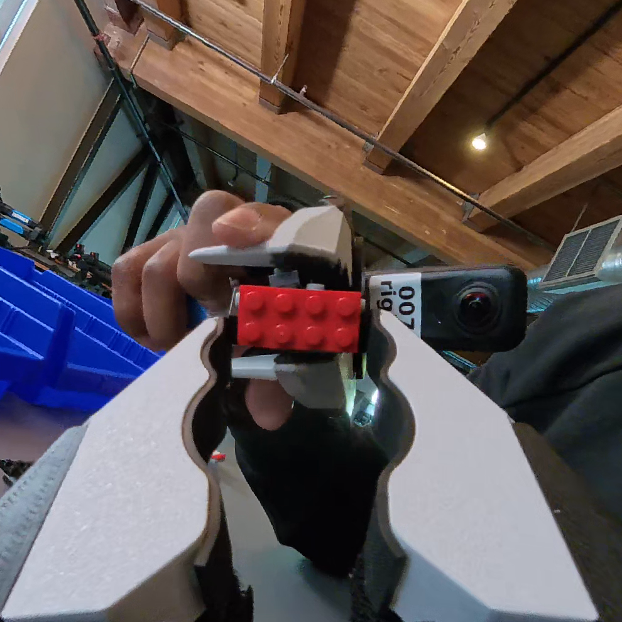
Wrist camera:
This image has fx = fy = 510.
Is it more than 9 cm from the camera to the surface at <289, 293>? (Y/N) Y
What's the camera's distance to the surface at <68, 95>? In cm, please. 501 cm
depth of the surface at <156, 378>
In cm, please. 10 cm
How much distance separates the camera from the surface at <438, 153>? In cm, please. 503 cm
